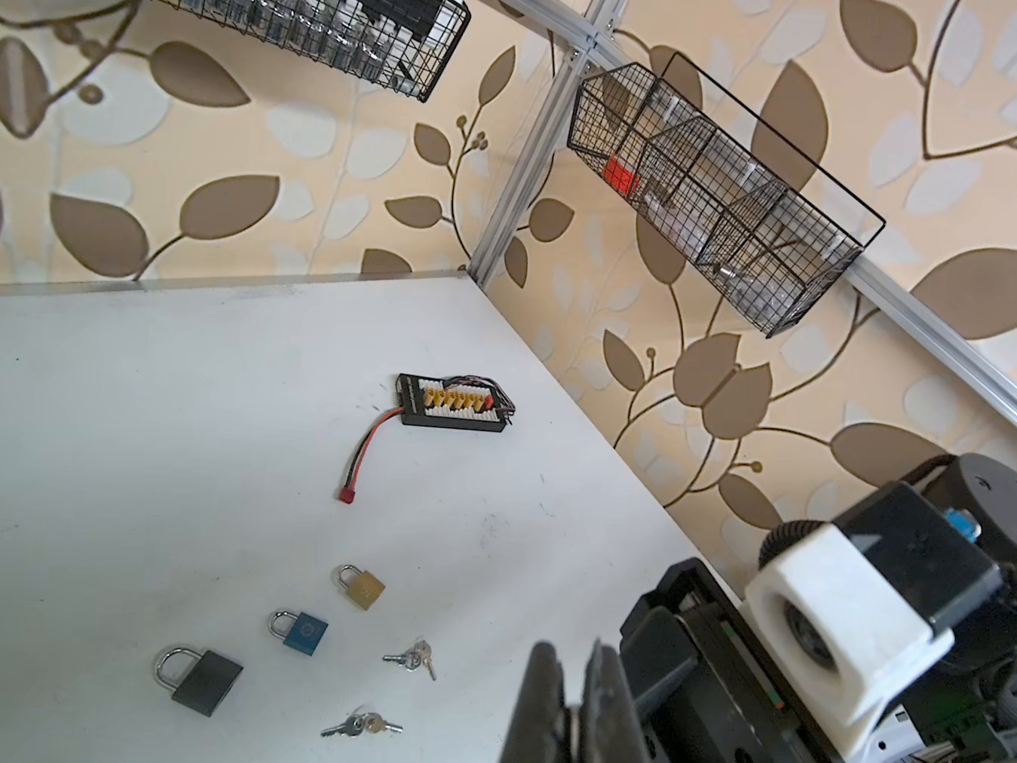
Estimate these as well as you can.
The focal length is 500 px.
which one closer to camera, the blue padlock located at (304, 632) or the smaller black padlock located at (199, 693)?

smaller black padlock

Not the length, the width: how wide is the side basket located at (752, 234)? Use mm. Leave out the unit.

201

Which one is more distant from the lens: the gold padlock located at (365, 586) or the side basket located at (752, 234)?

side basket

